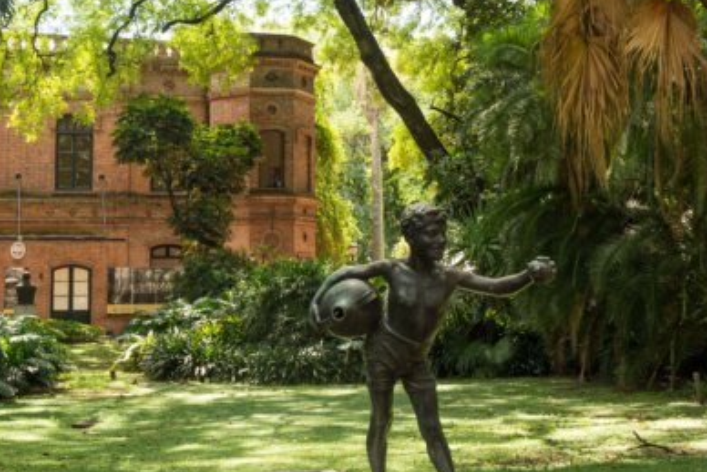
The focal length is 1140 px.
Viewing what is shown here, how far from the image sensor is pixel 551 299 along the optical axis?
1474 centimetres

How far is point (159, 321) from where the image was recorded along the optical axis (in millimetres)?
21551

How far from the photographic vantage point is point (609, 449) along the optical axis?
32.1 ft

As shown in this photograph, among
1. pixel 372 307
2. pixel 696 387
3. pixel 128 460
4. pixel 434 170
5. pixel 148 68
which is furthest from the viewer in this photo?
pixel 148 68

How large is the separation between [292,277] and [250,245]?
16015mm

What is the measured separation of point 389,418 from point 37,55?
18190mm

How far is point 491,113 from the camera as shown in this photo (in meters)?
14.7

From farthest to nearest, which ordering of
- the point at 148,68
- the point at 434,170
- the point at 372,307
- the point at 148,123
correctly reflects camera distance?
the point at 148,68 → the point at 148,123 → the point at 434,170 → the point at 372,307

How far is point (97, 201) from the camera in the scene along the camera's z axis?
1383 inches

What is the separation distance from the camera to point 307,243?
3623 centimetres

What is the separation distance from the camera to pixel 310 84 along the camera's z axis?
119ft

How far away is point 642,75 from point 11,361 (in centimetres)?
1113

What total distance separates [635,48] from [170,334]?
1330cm

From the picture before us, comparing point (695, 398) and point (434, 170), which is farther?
point (434, 170)

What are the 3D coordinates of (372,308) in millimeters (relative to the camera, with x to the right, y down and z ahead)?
(81, 301, 4801)

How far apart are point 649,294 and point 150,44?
11835mm

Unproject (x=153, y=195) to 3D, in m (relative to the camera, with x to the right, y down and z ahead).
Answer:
(-6.16, -1.26, 35.14)

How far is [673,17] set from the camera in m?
8.11

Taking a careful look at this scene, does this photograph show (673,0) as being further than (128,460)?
No

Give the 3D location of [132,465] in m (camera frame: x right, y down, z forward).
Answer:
(-1.79, 1.84, 9.37)

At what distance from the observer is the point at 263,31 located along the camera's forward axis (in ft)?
118

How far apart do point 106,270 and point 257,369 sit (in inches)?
711

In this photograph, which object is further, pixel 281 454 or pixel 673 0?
pixel 281 454
